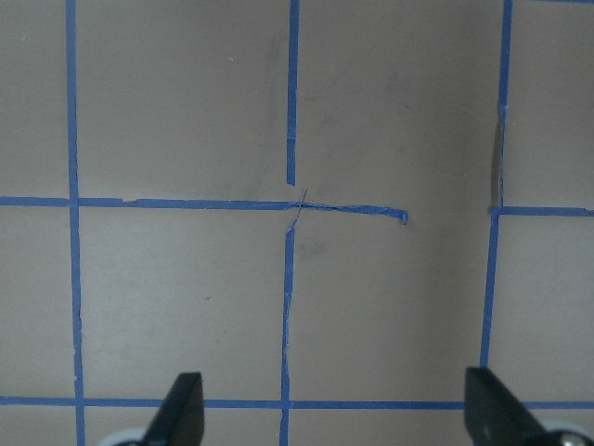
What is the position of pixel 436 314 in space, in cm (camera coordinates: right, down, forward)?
(16.4, 10.7, 51.1)

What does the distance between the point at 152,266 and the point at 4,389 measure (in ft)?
0.774

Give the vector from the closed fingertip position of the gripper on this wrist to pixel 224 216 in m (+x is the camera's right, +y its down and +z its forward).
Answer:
(-0.097, -0.068, 0.332)

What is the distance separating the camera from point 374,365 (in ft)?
1.693

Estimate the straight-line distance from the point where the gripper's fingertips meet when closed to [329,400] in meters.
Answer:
0.392

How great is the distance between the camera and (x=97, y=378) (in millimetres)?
511

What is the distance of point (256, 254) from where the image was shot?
0.498m

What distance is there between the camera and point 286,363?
0.514 metres

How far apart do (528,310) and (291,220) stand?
0.991ft

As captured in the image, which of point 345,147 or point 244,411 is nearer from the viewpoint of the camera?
point 345,147

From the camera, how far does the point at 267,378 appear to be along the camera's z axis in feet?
1.690

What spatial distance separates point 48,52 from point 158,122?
0.454 feet

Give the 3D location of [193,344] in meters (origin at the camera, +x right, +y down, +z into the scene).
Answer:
(-0.123, 0.141, 0.508)

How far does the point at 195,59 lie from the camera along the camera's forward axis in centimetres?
47.2

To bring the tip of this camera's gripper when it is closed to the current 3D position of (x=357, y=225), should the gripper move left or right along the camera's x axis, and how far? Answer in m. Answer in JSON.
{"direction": "right", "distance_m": 0.056}

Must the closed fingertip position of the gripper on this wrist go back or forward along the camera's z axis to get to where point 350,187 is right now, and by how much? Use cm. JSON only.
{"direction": "forward", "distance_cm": 33.1}

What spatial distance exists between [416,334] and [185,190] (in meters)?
0.318

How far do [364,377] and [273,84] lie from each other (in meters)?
0.358

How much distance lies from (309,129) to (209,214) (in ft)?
0.487

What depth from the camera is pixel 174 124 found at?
47.9cm

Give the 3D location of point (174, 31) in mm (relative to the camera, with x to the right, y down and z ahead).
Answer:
(-134, -210, 468)

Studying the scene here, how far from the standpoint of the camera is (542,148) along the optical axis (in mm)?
491

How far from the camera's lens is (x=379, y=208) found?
495 mm

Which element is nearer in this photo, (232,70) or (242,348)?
(232,70)
